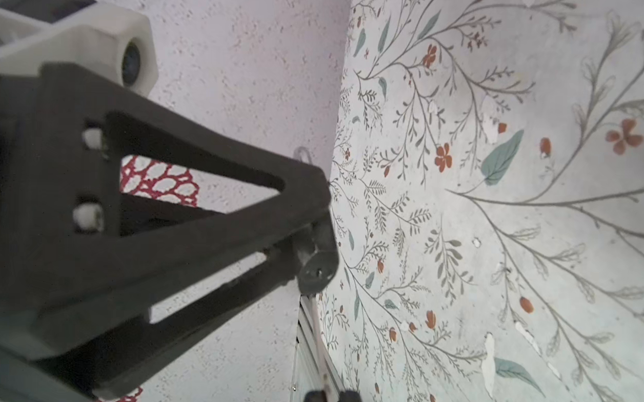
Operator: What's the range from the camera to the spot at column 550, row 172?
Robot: It's roughly 156 mm from the lens.
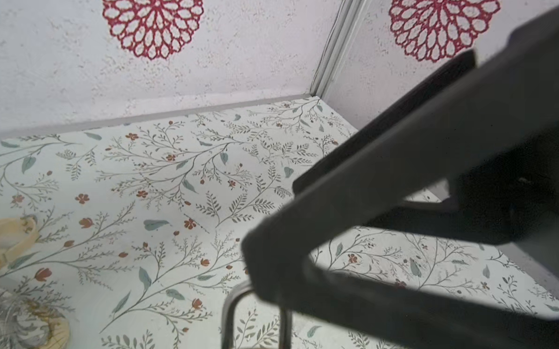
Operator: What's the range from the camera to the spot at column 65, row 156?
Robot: It's roughly 439 mm from the lens.
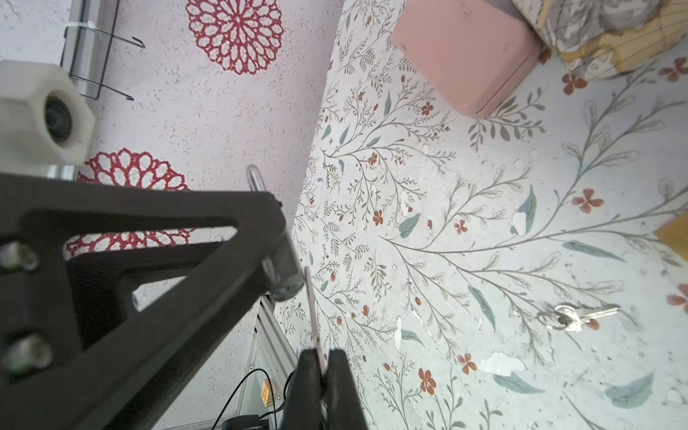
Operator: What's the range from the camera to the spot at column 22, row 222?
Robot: It's roughly 60 mm from the lens.
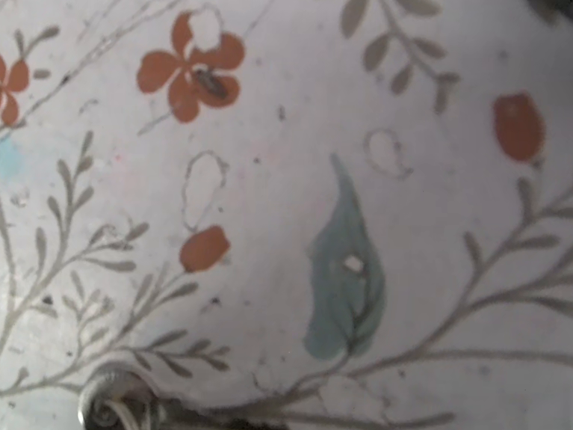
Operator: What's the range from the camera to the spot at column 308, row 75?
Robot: It's roughly 83 mm from the lens.
